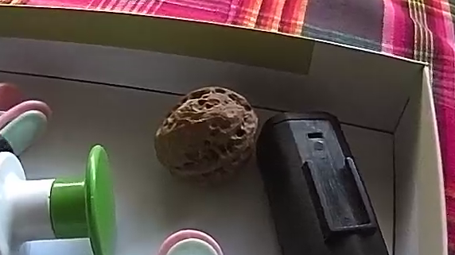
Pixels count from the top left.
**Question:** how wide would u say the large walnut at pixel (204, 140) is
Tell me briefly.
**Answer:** It measures about 0.030 metres.

